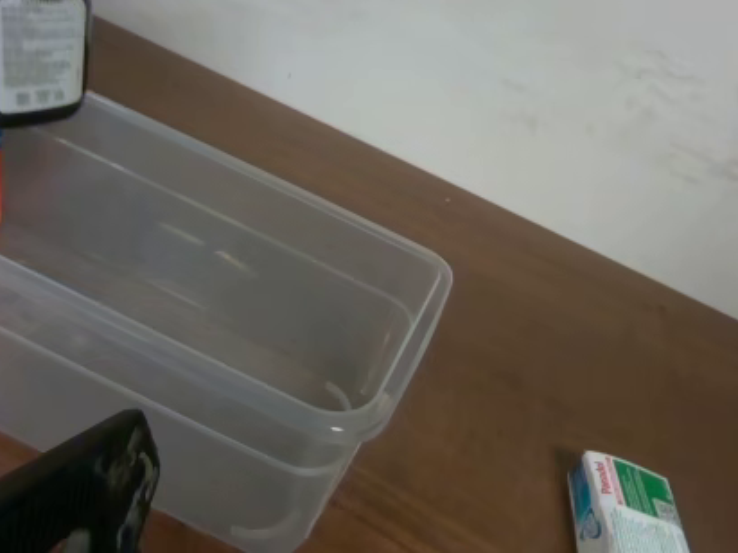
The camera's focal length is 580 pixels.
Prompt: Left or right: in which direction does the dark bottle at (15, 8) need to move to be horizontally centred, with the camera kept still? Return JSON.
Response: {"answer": "right"}

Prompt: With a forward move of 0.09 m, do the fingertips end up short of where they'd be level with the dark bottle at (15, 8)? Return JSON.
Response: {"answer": true}

